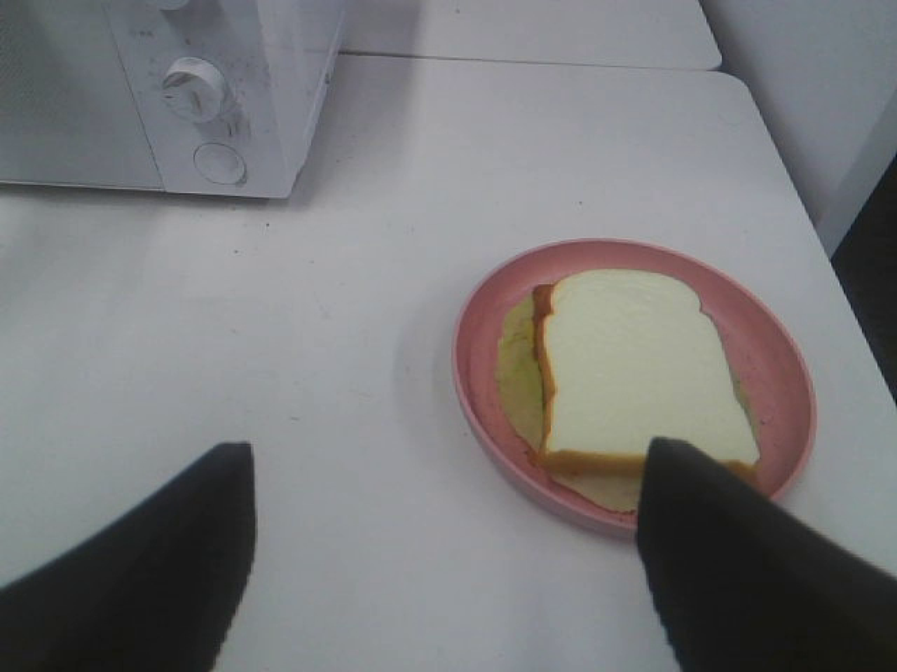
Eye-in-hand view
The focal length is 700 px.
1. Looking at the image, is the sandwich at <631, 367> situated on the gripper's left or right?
right
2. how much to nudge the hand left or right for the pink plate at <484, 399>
2.7cm to the right
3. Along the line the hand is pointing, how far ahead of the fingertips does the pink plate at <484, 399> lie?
26.2cm
